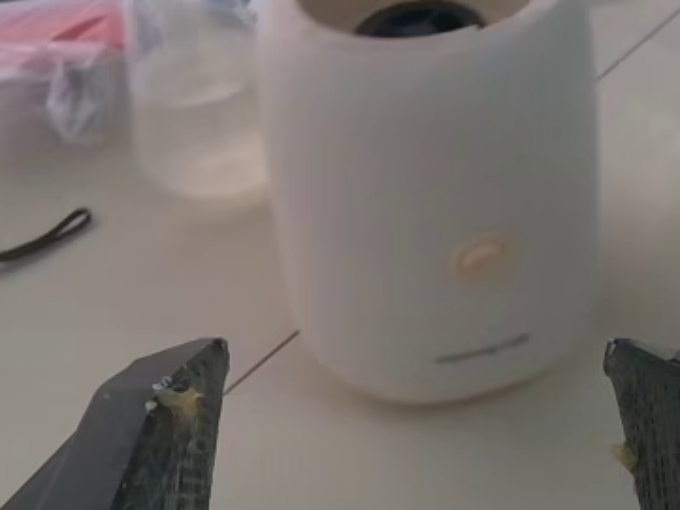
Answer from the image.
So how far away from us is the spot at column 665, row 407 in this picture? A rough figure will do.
8 centimeters.

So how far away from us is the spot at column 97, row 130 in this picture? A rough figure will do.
45 centimeters.

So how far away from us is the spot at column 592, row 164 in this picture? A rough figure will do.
27 centimeters.

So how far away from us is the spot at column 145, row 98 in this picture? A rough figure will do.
41 centimeters.

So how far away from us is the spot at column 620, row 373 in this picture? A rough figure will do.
10 centimeters.

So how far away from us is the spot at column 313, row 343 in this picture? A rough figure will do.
31 centimeters.

